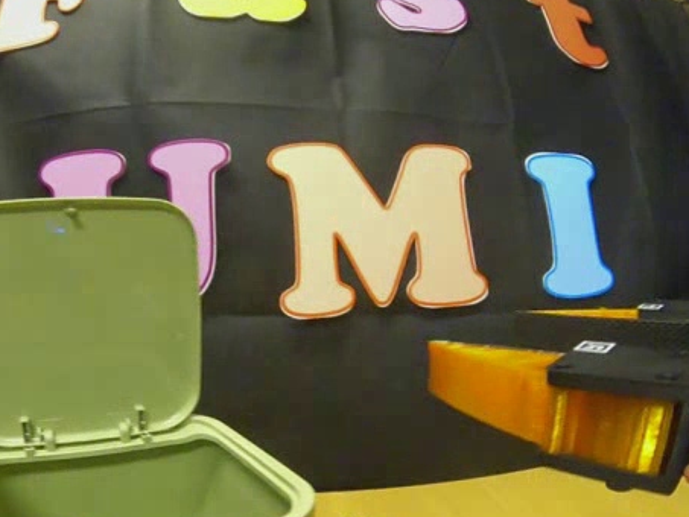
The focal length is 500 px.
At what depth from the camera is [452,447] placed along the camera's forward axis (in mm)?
752

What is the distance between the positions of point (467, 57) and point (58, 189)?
29.22 inches

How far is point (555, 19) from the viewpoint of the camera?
0.840 metres

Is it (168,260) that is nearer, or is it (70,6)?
(168,260)

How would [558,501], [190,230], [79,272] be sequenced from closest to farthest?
1. [79,272]
2. [190,230]
3. [558,501]

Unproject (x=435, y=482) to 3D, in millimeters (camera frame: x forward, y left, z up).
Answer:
(748, -179, -423)

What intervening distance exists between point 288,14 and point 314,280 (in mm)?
530

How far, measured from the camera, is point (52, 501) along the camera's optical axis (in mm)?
289

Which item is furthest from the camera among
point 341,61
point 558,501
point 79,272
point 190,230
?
point 341,61

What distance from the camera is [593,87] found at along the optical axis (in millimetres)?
841

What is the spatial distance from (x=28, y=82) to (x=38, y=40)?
106mm

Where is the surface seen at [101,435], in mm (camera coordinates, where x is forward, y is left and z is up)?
(315, 182, -155)

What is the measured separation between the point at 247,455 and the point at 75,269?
192 millimetres

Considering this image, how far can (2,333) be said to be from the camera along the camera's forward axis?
275mm

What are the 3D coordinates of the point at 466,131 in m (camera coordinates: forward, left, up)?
(0.779, -0.213, 0.240)

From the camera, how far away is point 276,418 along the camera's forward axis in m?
0.700

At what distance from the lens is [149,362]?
336 mm

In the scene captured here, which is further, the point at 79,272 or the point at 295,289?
the point at 295,289

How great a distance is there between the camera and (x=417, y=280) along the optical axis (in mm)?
743

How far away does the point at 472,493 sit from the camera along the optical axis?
0.658m

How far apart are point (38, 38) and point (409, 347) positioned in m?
0.874

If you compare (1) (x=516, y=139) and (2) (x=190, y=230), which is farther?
(1) (x=516, y=139)

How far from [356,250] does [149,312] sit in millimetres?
429
